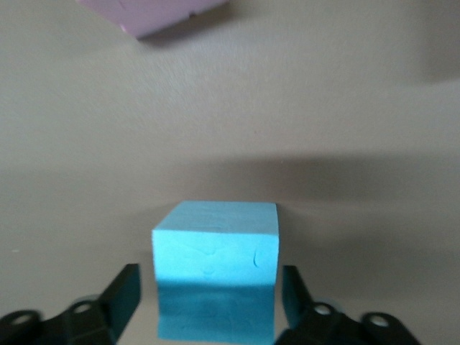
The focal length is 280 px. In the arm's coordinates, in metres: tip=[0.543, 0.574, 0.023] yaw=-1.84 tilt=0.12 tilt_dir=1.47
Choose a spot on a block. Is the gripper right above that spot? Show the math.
Block: at (216, 247)
Going straight down, the gripper lands at: (213, 274)
Offset right in the image: about 0.007 m
Offset up in the image: about 0.028 m
Image right, in the arm's axes = (cos(yaw), sin(yaw)) = (cos(-1.84), sin(-1.84)) = (-0.266, -0.964)
Image up, in the arm's axes = (-sin(yaw), cos(yaw)) = (0.964, -0.266)
Move = offset right * image right + offset up * image up = 0.007 * (-0.266, -0.964) + 0.028 * (0.964, -0.266) = (0.025, -0.014) m
New position = tip + move = (0.543, 0.574) + (0.025, -0.014) = (0.568, 0.560) m
Length of the move = sqrt(0.025^2 + (-0.014)^2) = 0.029 m
Lined up (within 0.02 m)? 0.029 >= 0.02, so no
